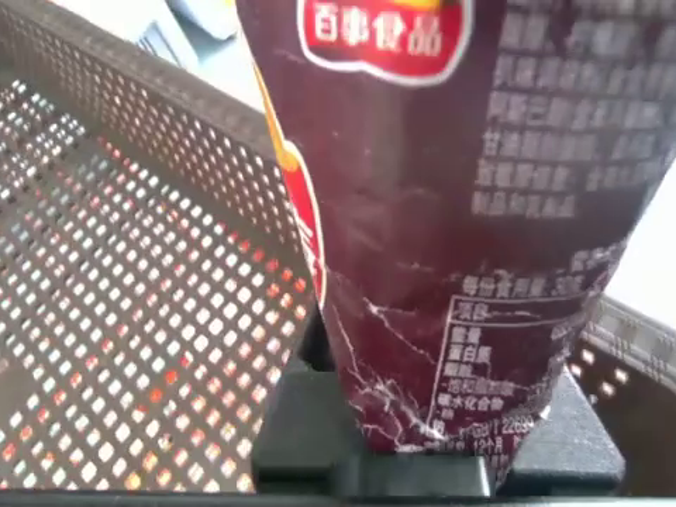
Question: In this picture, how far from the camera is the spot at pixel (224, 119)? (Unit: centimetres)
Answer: Roughly 21.6 cm.

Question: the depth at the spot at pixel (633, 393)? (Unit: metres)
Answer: Estimated at 0.134 m.

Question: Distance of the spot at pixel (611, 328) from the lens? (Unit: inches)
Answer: Close to 5.3 in.

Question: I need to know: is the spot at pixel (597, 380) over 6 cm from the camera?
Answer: yes

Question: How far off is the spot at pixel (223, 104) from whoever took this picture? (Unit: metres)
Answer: 0.220 m from the camera.

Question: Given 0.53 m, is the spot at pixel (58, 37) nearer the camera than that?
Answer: yes

